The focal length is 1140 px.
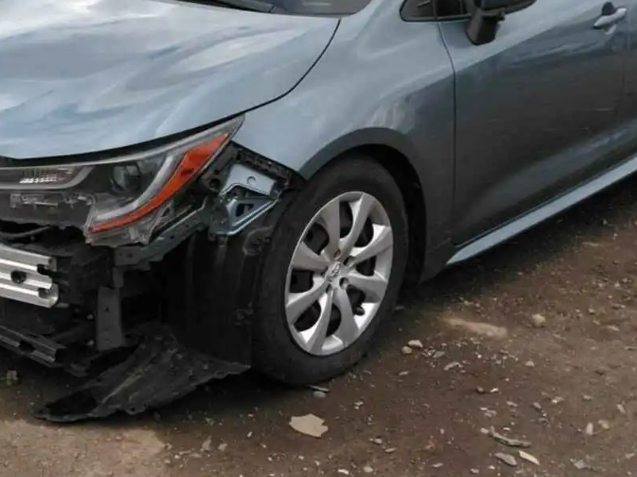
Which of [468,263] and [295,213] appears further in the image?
[468,263]

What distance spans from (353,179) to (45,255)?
98 cm

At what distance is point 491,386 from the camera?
3.77 metres

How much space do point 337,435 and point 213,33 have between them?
127 cm

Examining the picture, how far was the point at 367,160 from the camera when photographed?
353 centimetres

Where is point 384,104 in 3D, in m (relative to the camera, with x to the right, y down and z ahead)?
(0.20, -0.42, 3.52)

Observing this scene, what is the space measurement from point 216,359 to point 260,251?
0.35 metres

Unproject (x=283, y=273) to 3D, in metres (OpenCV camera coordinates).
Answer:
(-0.10, 0.10, 3.30)

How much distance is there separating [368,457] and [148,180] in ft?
3.31

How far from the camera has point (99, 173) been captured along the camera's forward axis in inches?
121

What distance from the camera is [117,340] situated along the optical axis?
10.5ft

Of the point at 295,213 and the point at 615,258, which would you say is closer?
the point at 295,213

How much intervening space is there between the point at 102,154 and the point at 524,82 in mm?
1750

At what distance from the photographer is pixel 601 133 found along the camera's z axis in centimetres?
477

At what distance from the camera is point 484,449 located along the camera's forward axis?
3.42m

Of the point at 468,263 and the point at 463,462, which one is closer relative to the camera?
the point at 463,462

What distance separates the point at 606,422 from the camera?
3643 mm

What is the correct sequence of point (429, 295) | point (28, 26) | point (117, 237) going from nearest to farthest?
point (117, 237) → point (28, 26) → point (429, 295)

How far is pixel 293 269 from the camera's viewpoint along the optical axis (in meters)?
3.38

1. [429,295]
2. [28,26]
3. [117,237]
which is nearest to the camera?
[117,237]

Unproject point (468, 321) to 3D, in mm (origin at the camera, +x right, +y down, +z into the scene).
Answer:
(535, 294, 4213)

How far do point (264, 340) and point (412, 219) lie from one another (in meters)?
0.79

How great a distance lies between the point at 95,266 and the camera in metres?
3.06
